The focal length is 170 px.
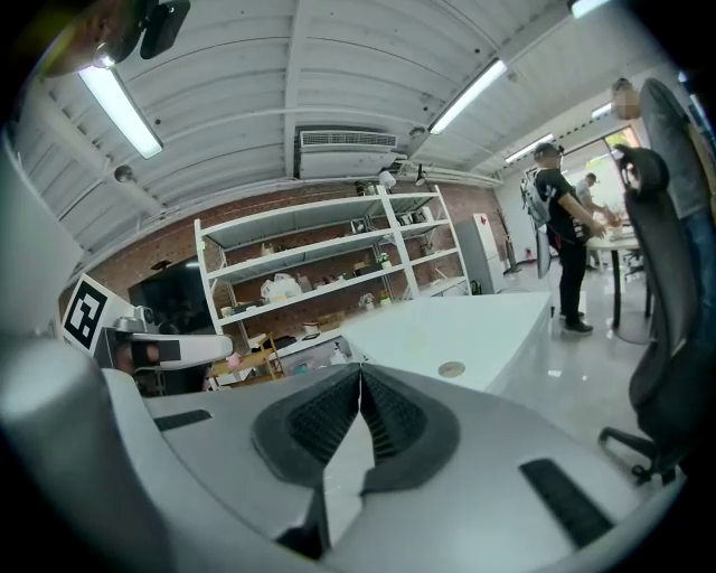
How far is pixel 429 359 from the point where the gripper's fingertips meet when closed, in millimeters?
356

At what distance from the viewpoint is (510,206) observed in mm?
3797

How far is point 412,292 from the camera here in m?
1.85

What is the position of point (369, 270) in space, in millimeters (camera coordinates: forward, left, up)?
(1718, -95, 134)

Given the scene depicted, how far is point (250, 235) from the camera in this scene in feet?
5.65

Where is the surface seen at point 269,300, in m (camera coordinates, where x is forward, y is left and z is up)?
(1.416, 0.826, -0.155)

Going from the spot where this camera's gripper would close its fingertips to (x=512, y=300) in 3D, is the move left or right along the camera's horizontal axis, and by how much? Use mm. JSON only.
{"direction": "right", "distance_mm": 574}

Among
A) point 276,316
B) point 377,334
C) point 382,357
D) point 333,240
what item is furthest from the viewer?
point 276,316

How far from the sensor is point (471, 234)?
2.67m

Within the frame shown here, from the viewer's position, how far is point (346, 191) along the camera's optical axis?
95.36 inches

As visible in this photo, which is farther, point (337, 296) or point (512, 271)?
point (512, 271)

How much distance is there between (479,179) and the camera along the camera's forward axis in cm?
335.2

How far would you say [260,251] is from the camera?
193.3cm

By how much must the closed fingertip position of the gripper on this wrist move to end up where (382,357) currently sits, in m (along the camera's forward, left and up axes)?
(0.370, -0.071, -0.168)

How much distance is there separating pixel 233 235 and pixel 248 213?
590 millimetres

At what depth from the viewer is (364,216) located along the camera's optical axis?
2399mm

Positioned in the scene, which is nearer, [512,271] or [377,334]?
[377,334]

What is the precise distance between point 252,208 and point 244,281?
989 millimetres

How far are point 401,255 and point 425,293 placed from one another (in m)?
0.57

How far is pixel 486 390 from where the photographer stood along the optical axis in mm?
220

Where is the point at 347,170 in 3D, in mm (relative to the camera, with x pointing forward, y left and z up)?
(2208, 192, 1652)

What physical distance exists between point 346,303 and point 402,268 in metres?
0.89

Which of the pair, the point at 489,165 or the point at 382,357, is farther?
the point at 489,165

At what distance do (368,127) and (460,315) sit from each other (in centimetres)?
254.0

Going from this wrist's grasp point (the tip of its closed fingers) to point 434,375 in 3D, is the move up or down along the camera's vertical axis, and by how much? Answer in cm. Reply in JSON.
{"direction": "down", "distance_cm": 14.1}

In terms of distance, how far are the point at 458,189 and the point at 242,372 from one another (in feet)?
16.79

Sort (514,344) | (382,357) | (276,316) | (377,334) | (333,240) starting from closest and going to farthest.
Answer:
(514,344), (382,357), (377,334), (333,240), (276,316)
